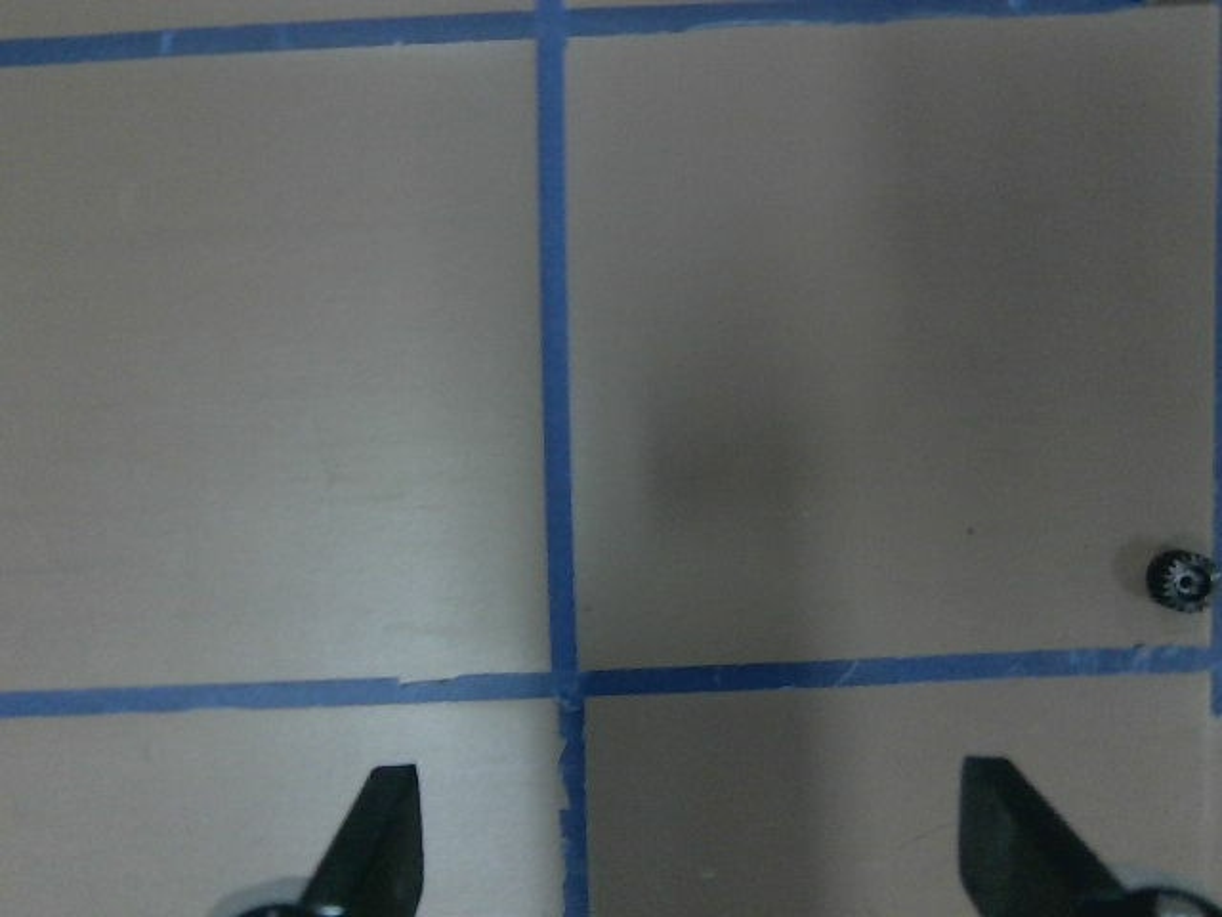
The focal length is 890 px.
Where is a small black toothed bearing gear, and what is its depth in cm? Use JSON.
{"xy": [1180, 577], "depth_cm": 31.0}
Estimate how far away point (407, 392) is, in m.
0.315
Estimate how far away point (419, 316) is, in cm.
31.4
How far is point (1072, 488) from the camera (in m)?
0.313
